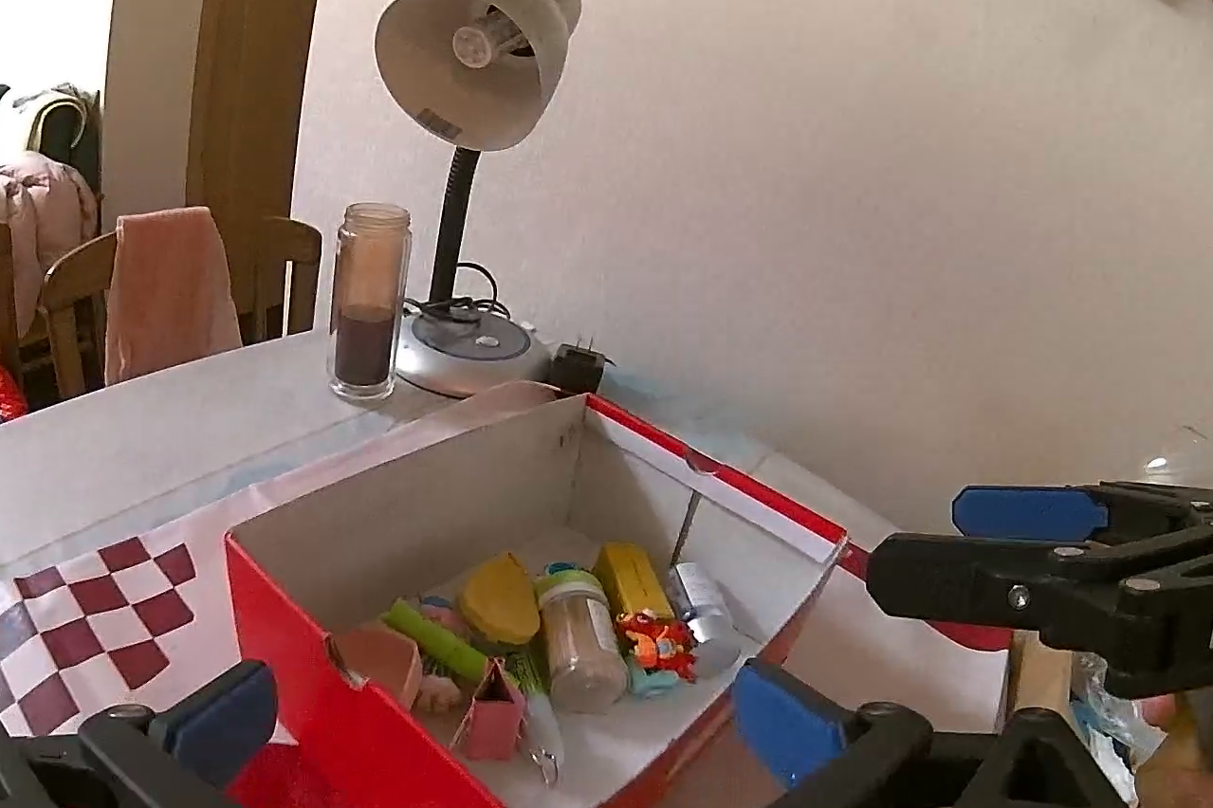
(1) Give your best guess for how wide the jar located at (585,666) is. A rough figure will do.
Solution: My estimate is 4 cm.
(2) How far is it from the lamp located at (468,53) over to the cardboard box located at (548,482)? A rough figure will do.
Solution: approx 33 cm
(3) Which one is more distant from the lens: the jar located at (585,666) or the cardboard box?
Solution: The cardboard box, it's more distant.
(4) Distance of the green tube located at (468,666) from the lens? A rough figure will do.
Solution: The depth is 37 cm.
